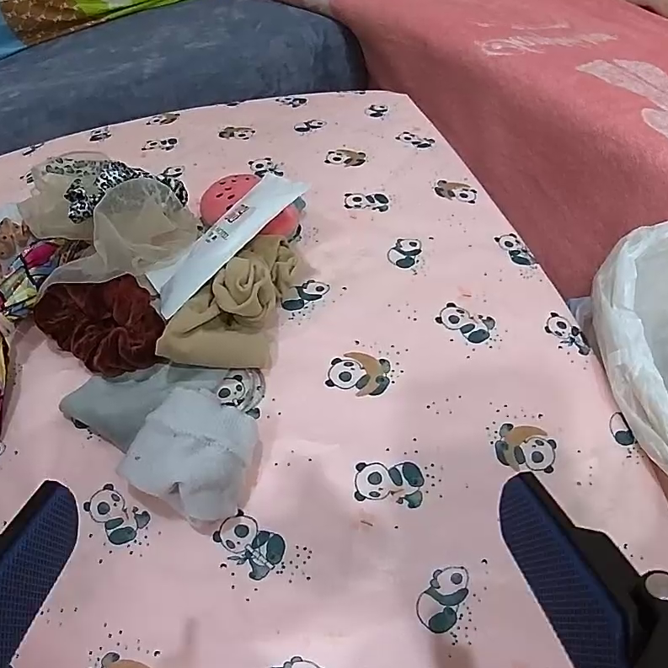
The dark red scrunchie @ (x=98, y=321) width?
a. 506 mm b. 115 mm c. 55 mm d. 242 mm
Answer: c
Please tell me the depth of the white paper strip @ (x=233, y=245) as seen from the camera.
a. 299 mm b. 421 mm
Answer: a
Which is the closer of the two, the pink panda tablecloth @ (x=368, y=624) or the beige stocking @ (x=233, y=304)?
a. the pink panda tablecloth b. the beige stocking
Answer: a
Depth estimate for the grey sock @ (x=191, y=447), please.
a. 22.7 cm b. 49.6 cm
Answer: a
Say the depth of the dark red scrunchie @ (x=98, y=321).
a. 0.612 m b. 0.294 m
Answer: b
